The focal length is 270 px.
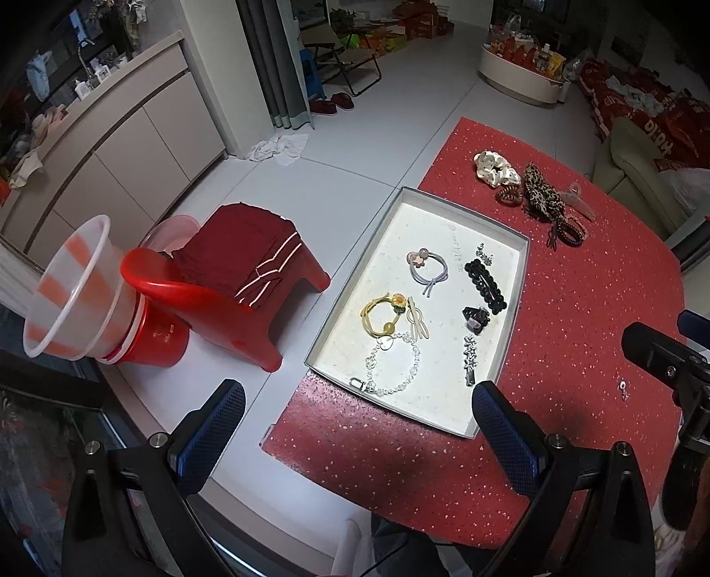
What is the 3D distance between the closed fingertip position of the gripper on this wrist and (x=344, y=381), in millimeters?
196

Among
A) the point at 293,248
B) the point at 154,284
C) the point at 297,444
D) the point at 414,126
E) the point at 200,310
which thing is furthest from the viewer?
the point at 414,126

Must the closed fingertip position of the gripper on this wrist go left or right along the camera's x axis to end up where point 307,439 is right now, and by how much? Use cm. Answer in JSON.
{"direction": "left", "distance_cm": 6.0}

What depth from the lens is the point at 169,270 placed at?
595 mm

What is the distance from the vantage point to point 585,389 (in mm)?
286

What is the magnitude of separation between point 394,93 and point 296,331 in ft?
5.662

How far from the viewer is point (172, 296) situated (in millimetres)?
432

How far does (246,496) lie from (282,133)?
181.3 centimetres

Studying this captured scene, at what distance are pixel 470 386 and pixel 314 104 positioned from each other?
180.5 cm

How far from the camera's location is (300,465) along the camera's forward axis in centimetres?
28.4

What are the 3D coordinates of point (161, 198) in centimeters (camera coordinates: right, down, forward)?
(-99.8, -53.5, 104.9)

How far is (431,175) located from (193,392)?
41.30 inches

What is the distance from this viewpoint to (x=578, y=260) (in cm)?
36.1

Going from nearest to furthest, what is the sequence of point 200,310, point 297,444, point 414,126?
point 297,444 → point 200,310 → point 414,126

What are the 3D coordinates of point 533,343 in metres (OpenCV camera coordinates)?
(0.240, 0.055, 0.319)

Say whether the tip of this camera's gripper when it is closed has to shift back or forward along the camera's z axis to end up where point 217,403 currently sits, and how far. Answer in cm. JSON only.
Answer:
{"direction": "back", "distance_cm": 4.4}

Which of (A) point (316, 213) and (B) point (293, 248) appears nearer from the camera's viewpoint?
(B) point (293, 248)

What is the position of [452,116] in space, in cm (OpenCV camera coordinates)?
(60.6, -120.2, 137.9)

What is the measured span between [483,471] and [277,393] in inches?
29.89

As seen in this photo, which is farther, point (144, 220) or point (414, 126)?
point (414, 126)

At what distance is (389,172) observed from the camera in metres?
1.188

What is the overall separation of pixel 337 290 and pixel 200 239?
512mm

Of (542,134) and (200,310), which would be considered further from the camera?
(542,134)

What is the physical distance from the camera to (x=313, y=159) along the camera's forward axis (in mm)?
1249

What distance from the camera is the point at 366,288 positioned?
14.08 inches

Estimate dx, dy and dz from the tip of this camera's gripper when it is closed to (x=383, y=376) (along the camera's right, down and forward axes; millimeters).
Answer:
(30, 51, 185)

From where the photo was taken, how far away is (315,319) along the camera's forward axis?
0.968m
